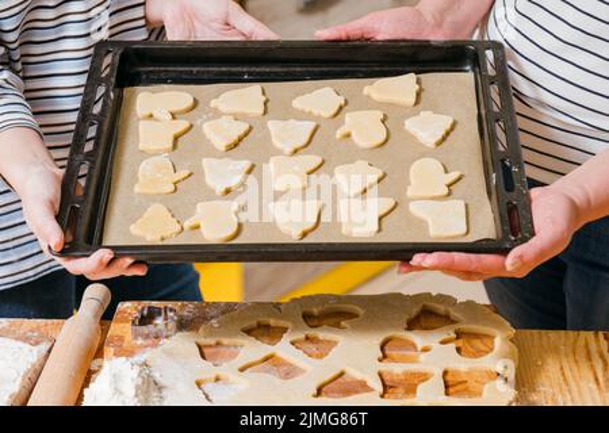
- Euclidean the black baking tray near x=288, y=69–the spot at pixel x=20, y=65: 1 foot
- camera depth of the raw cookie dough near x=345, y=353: 5 feet
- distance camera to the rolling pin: 5 feet
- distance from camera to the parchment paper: 5 feet
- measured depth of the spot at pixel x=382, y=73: 6 feet
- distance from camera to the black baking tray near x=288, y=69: 6 feet
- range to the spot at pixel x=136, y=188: 5 feet
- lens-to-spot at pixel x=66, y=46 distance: 5 feet
